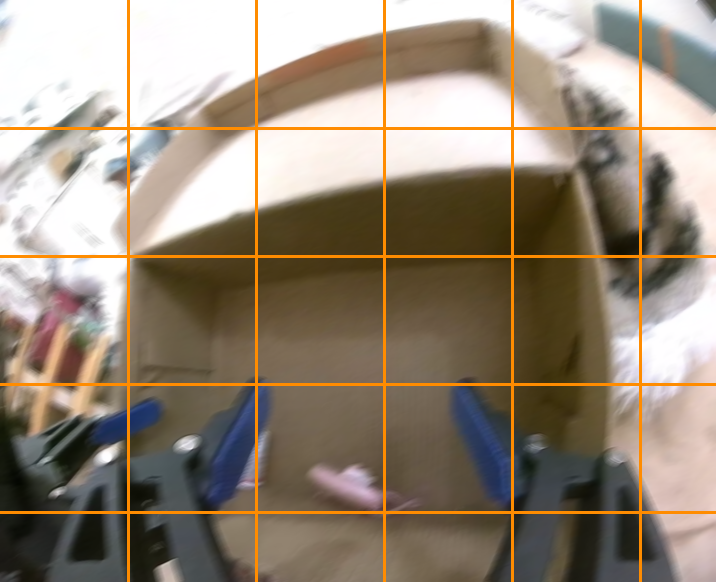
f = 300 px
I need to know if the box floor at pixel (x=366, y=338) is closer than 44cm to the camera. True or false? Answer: true
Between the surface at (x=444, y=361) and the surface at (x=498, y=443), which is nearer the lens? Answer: the surface at (x=498, y=443)
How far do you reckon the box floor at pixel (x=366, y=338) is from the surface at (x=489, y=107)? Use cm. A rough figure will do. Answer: 17cm
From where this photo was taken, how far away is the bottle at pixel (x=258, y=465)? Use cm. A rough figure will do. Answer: 20cm
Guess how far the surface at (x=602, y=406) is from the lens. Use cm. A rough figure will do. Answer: 7cm
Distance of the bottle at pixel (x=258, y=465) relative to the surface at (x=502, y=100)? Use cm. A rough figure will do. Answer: 30cm
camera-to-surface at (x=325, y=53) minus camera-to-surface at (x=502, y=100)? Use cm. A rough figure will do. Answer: 7cm
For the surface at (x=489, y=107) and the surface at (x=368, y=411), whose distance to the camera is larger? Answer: the surface at (x=368, y=411)
